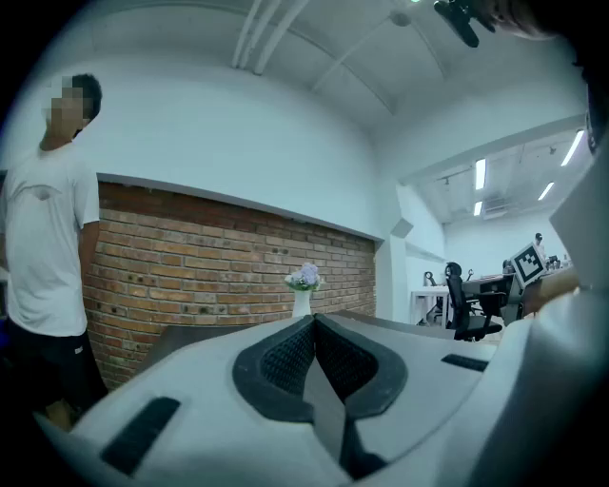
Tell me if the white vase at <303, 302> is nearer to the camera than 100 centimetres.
yes
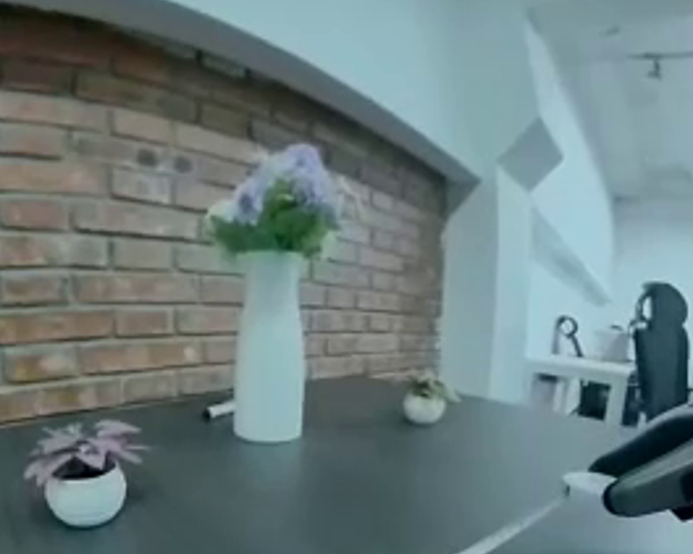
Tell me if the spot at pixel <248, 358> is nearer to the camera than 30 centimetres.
no
